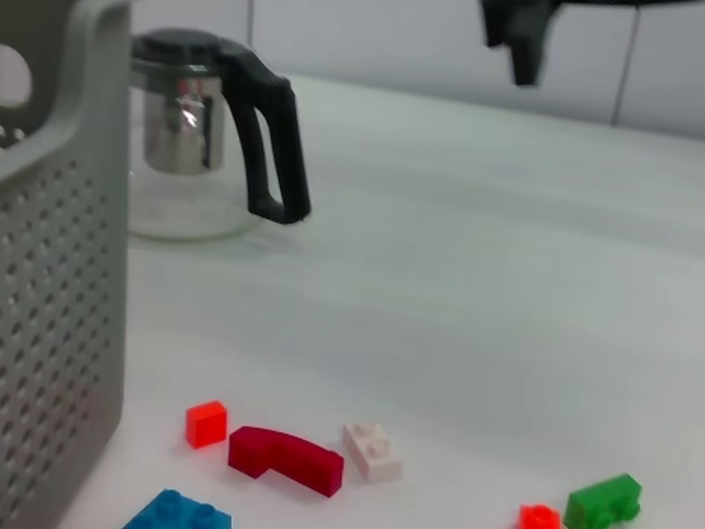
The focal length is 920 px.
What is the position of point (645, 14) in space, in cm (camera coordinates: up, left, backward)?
(24.2, -28.2, -88.5)

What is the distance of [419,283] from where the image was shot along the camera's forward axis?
568mm

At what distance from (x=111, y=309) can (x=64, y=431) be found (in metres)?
0.051

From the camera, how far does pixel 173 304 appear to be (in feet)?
1.708

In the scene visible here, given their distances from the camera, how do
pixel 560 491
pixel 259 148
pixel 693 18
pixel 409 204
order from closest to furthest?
pixel 560 491, pixel 259 148, pixel 409 204, pixel 693 18

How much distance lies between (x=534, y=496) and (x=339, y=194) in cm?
34.5

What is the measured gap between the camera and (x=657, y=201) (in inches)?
28.74

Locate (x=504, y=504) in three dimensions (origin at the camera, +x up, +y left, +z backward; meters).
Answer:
(-0.100, -0.064, -0.390)

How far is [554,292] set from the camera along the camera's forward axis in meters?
0.572

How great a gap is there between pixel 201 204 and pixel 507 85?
0.457 metres

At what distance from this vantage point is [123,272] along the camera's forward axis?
0.369 m

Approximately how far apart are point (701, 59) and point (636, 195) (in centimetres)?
23.5

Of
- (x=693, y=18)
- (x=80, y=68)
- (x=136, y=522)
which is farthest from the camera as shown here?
(x=693, y=18)

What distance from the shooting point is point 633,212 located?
27.78 inches

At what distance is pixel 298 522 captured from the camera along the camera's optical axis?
371 mm

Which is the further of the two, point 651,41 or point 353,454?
point 651,41

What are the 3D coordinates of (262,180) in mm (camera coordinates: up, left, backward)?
(54, 57, -586)

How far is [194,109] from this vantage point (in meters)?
0.564

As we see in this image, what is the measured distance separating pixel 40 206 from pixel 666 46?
0.750 meters

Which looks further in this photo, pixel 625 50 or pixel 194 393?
pixel 625 50

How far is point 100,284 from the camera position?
13.70 inches

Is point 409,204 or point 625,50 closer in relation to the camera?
point 409,204

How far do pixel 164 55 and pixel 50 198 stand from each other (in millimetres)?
274
